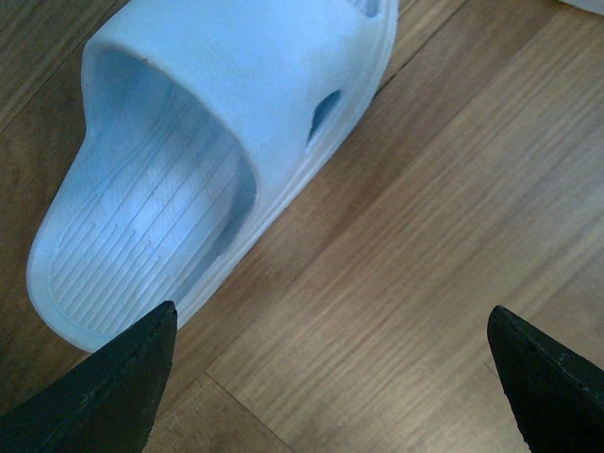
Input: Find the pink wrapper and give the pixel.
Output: No pink wrapper in this image
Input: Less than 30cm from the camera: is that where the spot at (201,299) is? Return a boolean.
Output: True
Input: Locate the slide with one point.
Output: (209,142)
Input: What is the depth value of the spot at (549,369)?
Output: 7.7cm
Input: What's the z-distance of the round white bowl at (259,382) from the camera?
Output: Not in view
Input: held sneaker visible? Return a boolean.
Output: False
